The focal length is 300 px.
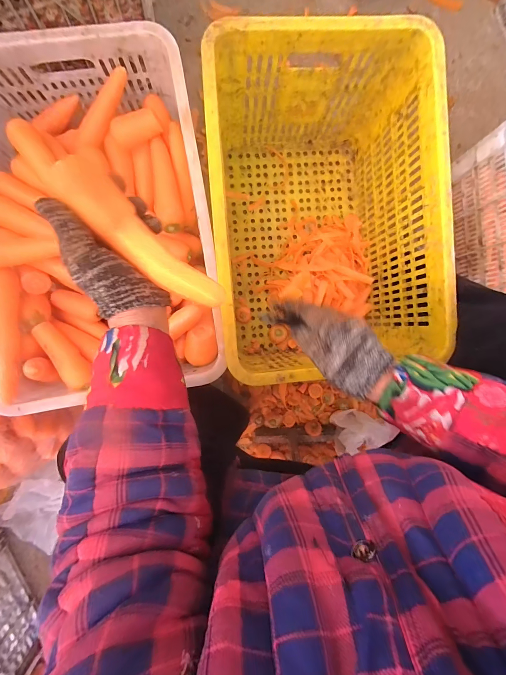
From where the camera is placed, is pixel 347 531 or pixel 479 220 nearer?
pixel 347 531

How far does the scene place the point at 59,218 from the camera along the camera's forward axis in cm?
23.7

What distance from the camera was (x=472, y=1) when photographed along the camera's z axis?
74.8 centimetres

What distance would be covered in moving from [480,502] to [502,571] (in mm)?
42

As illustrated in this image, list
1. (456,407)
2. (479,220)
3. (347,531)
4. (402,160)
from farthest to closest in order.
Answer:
1. (479,220)
2. (402,160)
3. (456,407)
4. (347,531)

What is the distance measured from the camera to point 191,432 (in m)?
0.28

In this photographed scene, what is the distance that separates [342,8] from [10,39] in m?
0.75

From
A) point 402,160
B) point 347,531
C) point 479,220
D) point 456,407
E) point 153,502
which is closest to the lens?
point 347,531

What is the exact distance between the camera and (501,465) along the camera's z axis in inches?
9.69

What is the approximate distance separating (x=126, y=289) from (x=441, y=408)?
294 mm

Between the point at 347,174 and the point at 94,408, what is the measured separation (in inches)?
29.96

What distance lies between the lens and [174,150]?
51.2 centimetres

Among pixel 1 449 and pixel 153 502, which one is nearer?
pixel 153 502

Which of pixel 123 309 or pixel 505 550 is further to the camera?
pixel 123 309

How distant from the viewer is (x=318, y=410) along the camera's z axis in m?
0.74

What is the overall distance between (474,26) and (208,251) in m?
0.96

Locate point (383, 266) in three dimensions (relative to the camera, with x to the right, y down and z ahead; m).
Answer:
(0.283, -0.154, 0.646)

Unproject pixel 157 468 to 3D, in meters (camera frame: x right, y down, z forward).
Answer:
(-0.079, 0.108, 0.247)

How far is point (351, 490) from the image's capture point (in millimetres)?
233

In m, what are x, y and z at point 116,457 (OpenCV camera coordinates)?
(-0.106, 0.094, 0.233)

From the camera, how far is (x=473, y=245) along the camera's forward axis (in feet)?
2.07

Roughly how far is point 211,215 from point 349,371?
11.89 inches

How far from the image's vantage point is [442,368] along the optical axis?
283 mm
